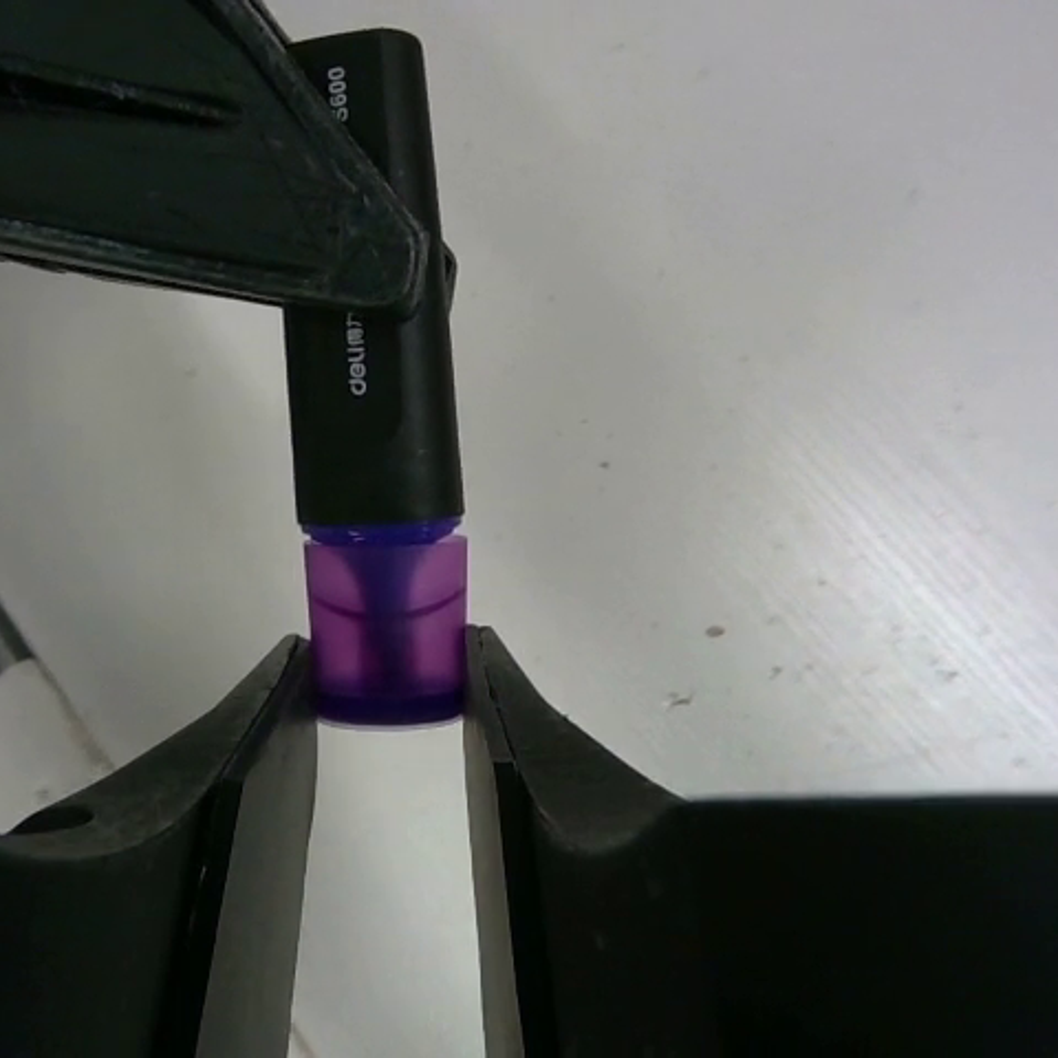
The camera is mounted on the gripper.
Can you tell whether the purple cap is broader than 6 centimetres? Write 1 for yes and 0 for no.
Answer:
0
